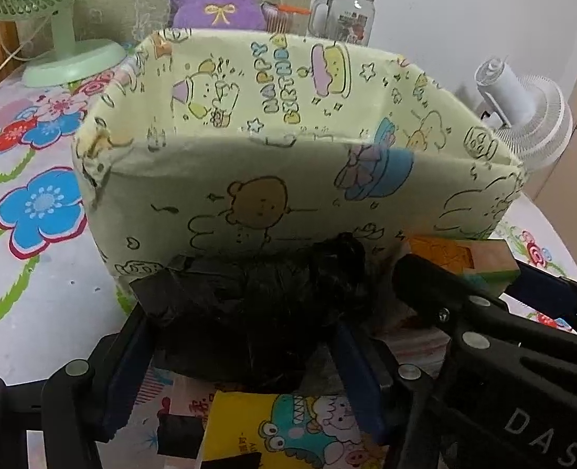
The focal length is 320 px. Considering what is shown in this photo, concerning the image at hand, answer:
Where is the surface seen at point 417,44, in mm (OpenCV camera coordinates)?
(311, -420, 600)

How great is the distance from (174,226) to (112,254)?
0.03 metres

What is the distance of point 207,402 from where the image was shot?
0.360 feet

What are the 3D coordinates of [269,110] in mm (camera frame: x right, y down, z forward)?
(-13, -93, 229)

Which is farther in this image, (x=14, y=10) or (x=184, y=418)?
(x=14, y=10)

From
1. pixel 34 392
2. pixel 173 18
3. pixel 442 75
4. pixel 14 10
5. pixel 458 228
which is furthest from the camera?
pixel 442 75

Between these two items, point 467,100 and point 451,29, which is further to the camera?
point 467,100

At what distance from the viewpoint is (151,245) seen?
0.11 m

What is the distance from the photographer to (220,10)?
362mm

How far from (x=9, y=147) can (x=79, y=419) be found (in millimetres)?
305

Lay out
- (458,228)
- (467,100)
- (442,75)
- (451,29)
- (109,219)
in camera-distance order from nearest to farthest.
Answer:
(109,219) < (458,228) < (451,29) < (442,75) < (467,100)

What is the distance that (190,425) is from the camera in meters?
0.10

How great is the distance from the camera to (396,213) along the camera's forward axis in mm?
122

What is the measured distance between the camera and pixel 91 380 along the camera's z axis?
6.4 cm

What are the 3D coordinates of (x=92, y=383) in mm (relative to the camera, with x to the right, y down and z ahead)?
(-47, 38, 64)

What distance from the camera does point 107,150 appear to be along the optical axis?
79 millimetres

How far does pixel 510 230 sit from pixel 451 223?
0.18 m

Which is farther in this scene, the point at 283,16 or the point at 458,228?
the point at 283,16

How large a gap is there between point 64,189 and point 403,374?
0.782ft

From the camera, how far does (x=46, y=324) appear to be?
13.0 cm

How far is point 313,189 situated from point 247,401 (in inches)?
2.79

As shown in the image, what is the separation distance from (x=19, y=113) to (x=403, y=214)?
1.311 feet

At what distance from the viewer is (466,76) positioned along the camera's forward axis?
69.0cm
